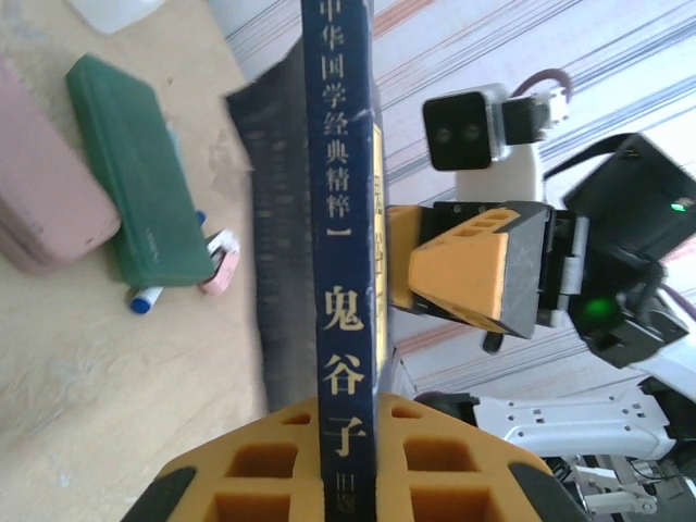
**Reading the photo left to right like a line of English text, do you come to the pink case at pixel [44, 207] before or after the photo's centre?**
Before.

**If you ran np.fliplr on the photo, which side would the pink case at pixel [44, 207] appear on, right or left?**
Right.

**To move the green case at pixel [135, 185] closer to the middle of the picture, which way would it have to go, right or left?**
Right.

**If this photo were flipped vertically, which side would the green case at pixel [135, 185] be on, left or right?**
Left.

